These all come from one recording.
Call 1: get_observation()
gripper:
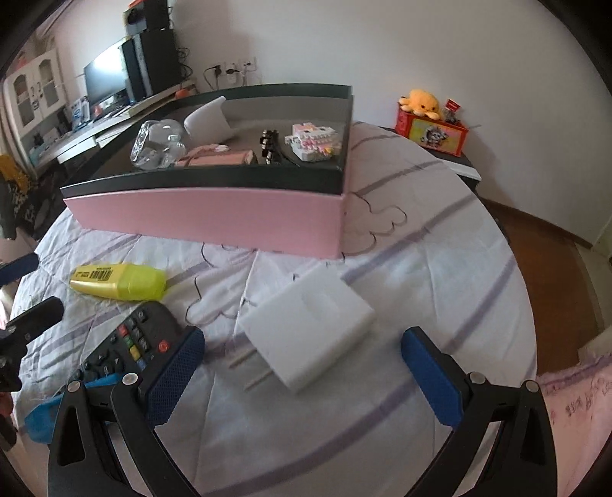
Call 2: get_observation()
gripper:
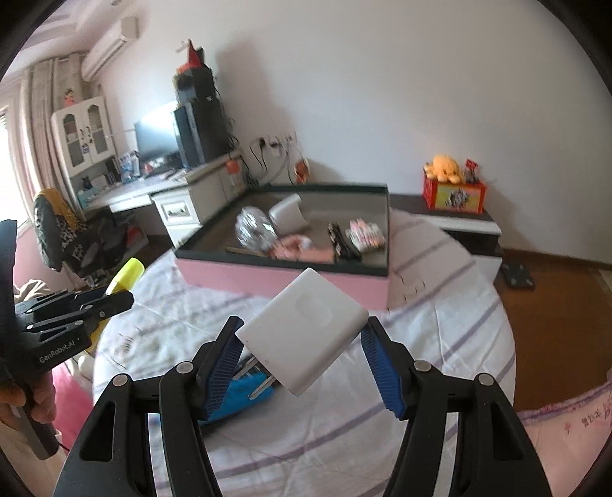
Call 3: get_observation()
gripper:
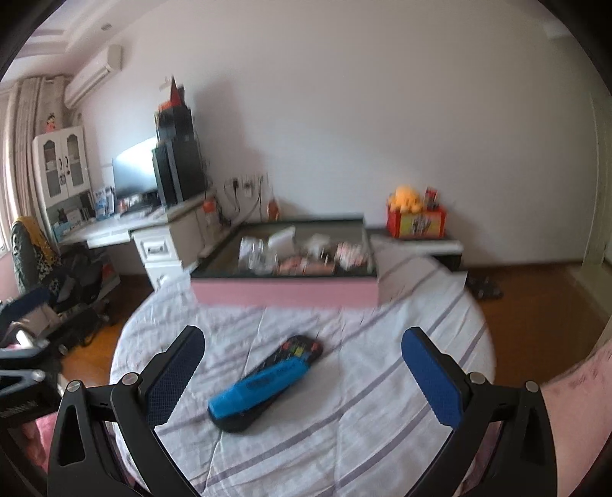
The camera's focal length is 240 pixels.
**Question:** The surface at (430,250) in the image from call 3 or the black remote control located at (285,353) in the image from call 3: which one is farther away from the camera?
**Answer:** the surface at (430,250) in the image from call 3

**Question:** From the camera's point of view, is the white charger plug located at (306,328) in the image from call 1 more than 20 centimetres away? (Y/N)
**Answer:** N

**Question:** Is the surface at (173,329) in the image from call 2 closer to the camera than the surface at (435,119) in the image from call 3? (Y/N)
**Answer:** Y

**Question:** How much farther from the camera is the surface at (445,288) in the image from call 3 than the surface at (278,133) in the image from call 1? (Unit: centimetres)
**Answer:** 8.7 centimetres

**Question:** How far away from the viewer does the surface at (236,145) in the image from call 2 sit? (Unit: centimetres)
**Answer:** about 131.4 centimetres

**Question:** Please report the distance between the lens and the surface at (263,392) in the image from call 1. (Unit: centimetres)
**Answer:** about 9.2 centimetres

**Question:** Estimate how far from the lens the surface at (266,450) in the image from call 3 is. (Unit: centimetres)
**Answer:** about 14.7 centimetres

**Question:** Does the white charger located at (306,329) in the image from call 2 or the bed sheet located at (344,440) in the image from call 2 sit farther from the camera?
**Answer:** the bed sheet

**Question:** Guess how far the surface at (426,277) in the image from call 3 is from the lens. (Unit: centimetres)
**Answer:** about 34.3 centimetres

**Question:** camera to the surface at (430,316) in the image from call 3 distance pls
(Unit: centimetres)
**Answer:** about 26.7 centimetres

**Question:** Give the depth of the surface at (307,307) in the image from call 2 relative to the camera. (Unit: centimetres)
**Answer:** about 10.1 centimetres

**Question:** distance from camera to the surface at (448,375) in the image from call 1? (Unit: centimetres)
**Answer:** about 6.5 centimetres

